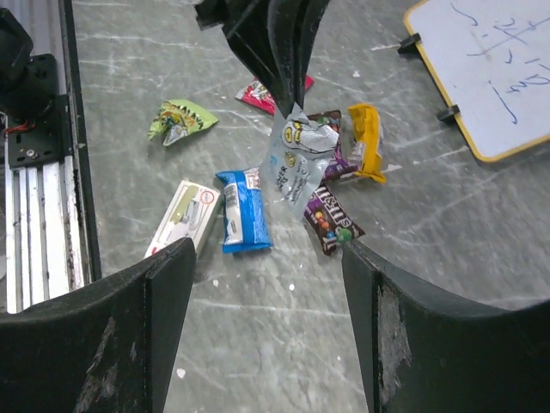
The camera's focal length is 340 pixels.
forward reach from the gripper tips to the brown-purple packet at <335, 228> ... 17 centimetres
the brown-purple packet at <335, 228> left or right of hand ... right
